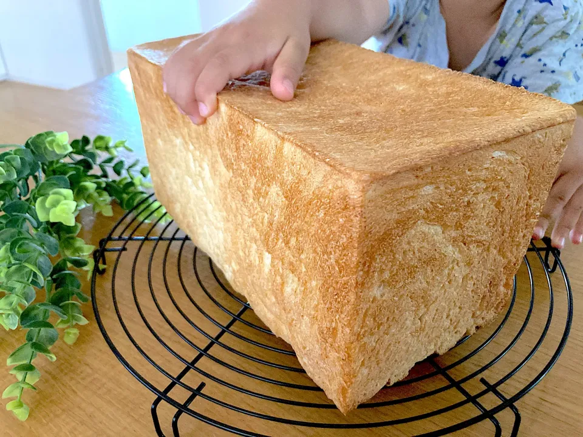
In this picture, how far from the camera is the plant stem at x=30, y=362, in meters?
About 0.396 meters.
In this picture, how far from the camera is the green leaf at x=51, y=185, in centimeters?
About 45.1 centimeters.
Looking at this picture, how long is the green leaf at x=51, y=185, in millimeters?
About 24 millimeters.
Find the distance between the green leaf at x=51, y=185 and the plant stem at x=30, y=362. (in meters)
About 0.120 meters.
